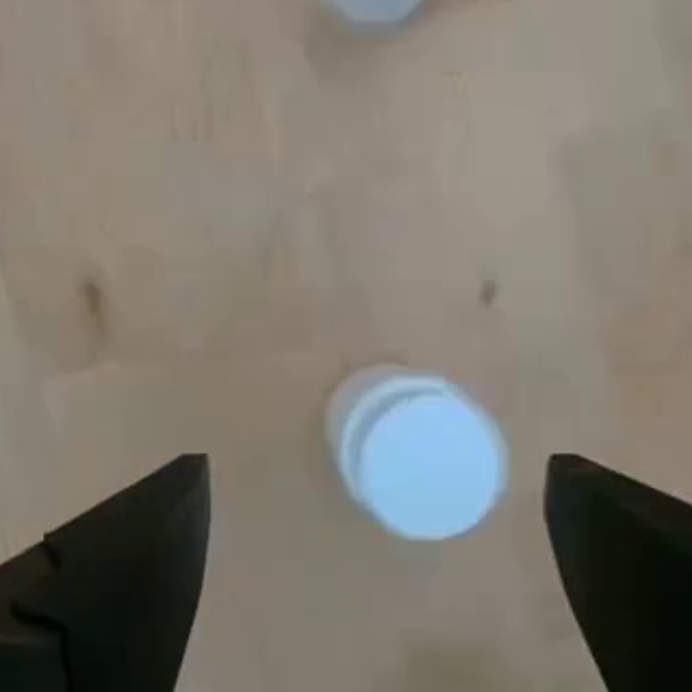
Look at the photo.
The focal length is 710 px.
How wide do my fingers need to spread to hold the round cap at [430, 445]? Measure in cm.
3.4 cm
